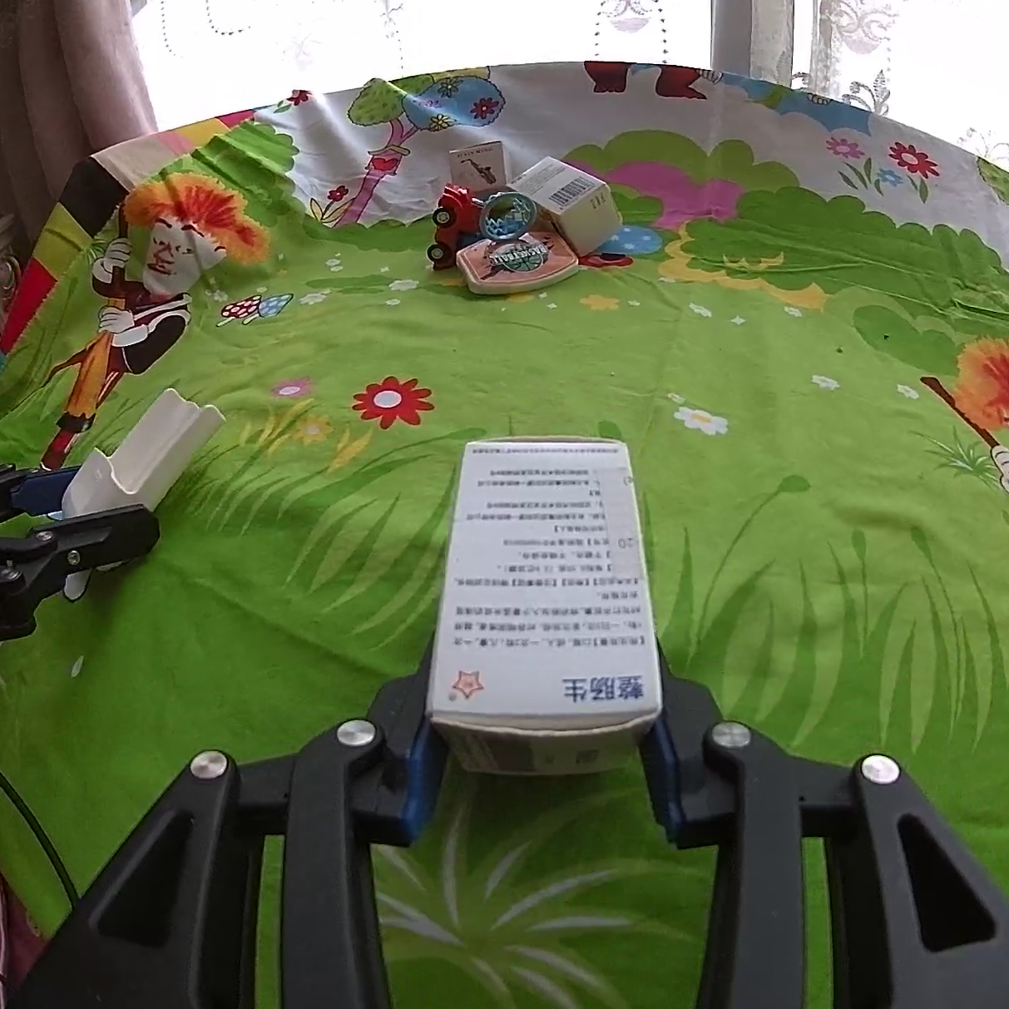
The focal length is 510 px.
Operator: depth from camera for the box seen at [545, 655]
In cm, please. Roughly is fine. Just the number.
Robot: 9
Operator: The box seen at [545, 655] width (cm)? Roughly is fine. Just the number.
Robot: 4
